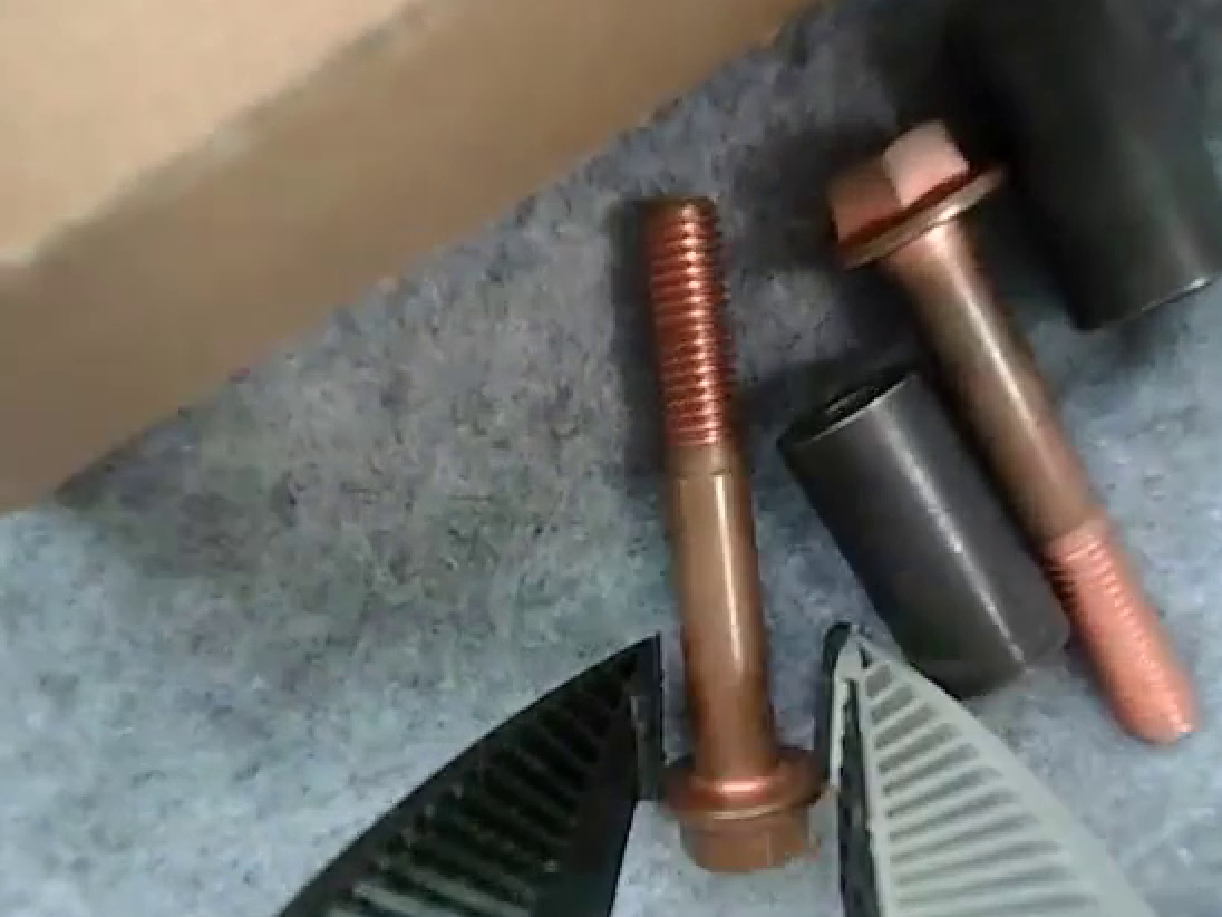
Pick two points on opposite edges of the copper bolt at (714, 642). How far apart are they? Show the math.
True span ~ 6.8 cm
Edge pixels: (642, 235), (755, 869)
Apparent span = sqrt((755 - 642)**2 + (869 - 235)**2) = 644 px
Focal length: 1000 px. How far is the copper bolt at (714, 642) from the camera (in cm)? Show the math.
Distance = focal length * true span / apparent span = 1000 * 6.8 / 644 = 10.6 cm
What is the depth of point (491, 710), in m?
0.122
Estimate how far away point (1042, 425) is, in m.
0.102
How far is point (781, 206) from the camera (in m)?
0.108
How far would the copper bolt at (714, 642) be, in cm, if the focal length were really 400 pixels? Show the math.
Distance = focal length * true span / apparent span = 400 * 6.8 / 644 = 4.2 cm
